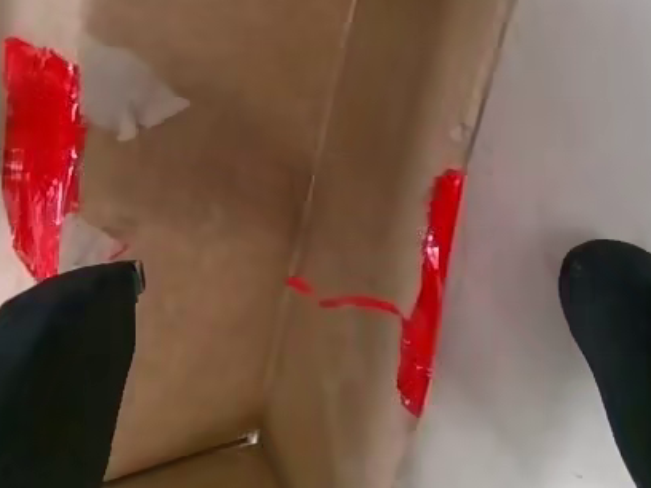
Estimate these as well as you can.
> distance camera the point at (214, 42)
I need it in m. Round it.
0.12 meters
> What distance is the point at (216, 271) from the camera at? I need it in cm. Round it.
14 centimeters
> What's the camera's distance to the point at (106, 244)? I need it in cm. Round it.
12 centimeters
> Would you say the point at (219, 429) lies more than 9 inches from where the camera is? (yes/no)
No
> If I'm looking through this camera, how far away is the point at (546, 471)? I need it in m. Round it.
0.12 meters
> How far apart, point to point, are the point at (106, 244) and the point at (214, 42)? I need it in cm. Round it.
4 centimeters
